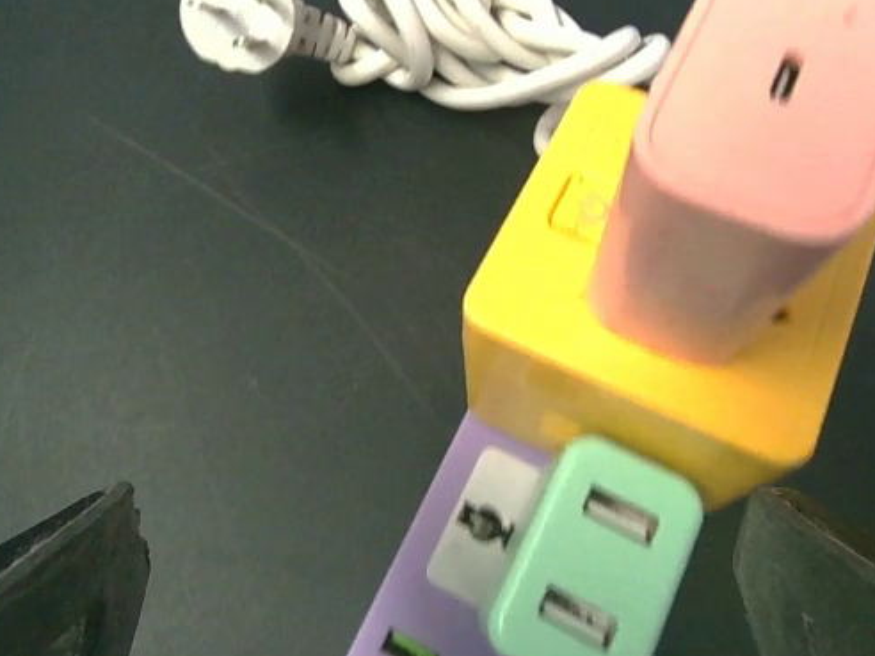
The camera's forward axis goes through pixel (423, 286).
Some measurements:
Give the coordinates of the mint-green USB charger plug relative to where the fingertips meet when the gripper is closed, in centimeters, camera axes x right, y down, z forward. (2.3, 1.9, 1.8)
